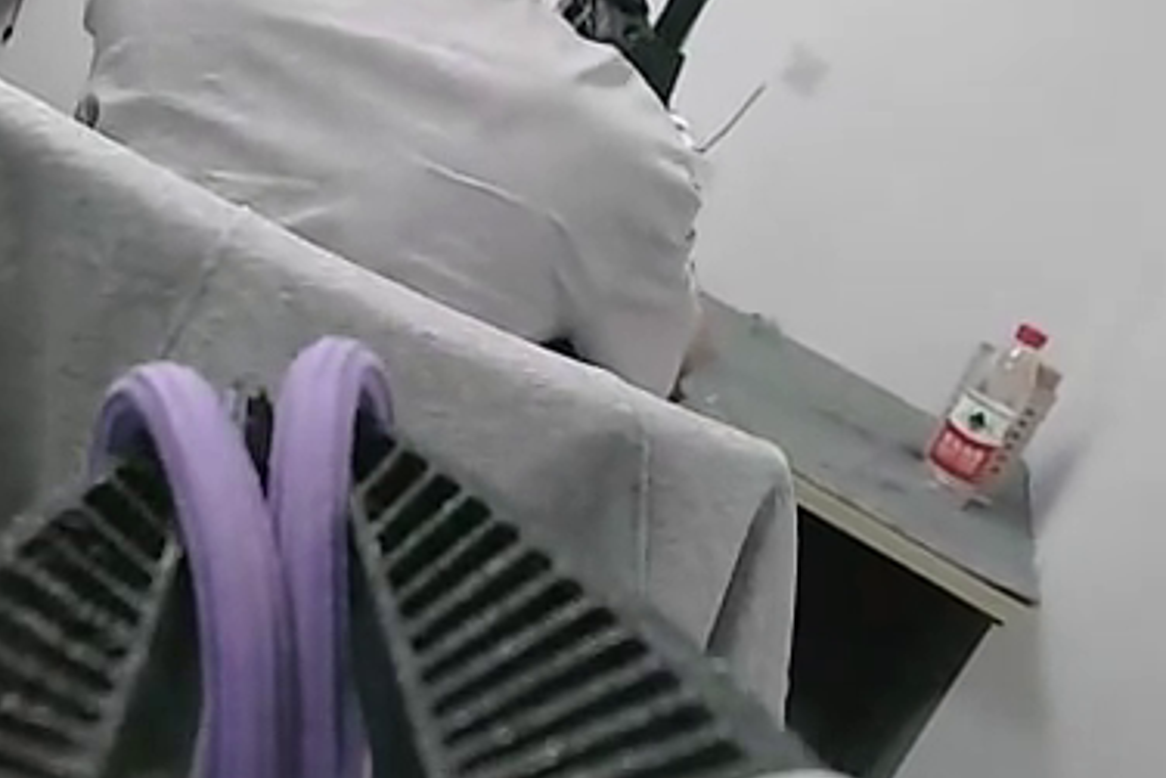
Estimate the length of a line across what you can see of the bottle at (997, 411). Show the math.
True size ≈ 9.3 cm
Opposite edges: (963, 388), (1030, 433)
Size in pixels = √((1030 - 963)² + (433 - 388)²) = 81 px
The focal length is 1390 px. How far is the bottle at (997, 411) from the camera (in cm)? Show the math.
Depth = focal length × true size / size in pixels = 1390 × 9.3 / 81 = 159.6 cm
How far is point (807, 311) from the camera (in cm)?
204.6
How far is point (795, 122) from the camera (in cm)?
204.8
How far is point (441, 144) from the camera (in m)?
0.785
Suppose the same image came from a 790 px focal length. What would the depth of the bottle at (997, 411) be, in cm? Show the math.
Depth = focal length × true size / size in pixels = 790 × 9.3 / 81 = 90.7 cm
